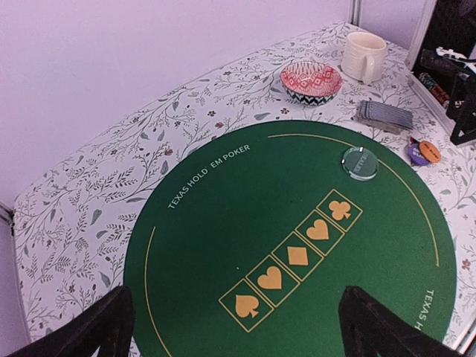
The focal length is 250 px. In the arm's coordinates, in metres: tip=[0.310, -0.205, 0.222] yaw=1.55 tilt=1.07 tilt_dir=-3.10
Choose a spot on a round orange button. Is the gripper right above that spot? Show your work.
Round orange button: at (430, 152)
Spot straight below the gripper: (258, 323)
Error right in the picture: about 0.309 m
Error up in the picture: about 0.219 m
Picture right, in the arm's axes = (cos(yaw), sin(yaw)) = (cos(1.55), sin(1.55)) = (0.021, 1.000)
Picture up, in the arm's axes = (-sin(yaw), cos(yaw)) = (-1.000, 0.021)
Move = error right * picture right + error up * picture up = 0.309 * (0.021, 1.000) + 0.219 * (-1.000, 0.021) = (-0.213, 0.314) m
New position = tip + move = (0.310, -0.205) + (-0.213, 0.314) = (0.097, 0.109) m
Length of the move = sqrt((-0.213)^2 + 0.314^2) = 0.379 m
Lined up (within 0.02 m)? 0.379 >= 0.02, so no
